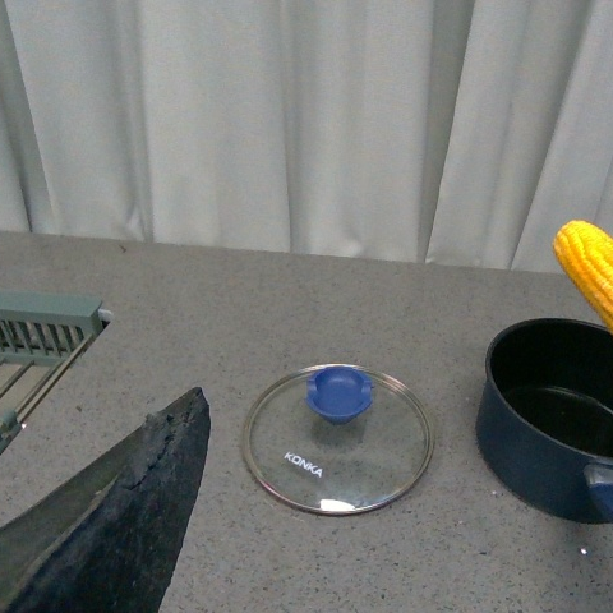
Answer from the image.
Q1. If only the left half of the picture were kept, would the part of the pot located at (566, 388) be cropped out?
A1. Yes.

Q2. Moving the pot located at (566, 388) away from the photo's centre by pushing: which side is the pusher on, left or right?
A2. Left.

